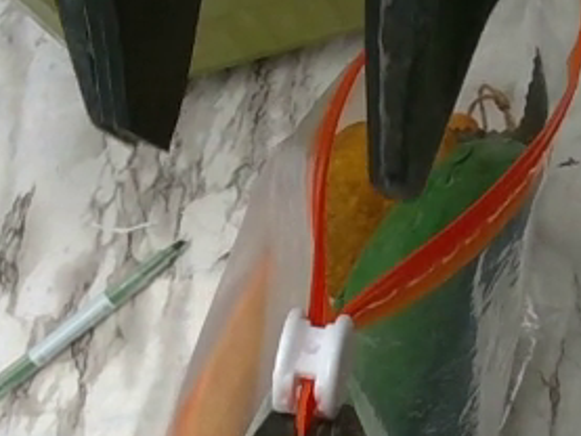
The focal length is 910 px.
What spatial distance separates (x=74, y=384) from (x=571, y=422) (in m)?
0.232

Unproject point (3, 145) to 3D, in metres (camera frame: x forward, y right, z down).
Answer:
(0.531, -0.161, -0.039)

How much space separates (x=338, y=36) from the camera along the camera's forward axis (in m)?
0.466

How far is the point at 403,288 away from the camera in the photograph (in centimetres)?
15.0

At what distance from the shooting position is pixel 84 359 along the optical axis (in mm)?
437

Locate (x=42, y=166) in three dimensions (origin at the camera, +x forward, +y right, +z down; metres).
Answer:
(0.509, -0.134, -0.027)

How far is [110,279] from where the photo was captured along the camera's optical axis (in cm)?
45.4

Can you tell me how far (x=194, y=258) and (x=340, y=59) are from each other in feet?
0.401

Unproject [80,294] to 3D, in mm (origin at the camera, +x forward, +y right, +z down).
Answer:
(458, -103, 39)

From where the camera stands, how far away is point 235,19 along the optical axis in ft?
1.384

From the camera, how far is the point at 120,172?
48.4cm

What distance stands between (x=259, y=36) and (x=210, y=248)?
101 millimetres

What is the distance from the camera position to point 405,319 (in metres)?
0.157

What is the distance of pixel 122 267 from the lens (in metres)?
0.454

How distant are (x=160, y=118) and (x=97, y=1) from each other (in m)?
0.022

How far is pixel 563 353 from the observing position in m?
0.346

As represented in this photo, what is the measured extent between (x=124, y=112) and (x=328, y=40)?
34.7cm
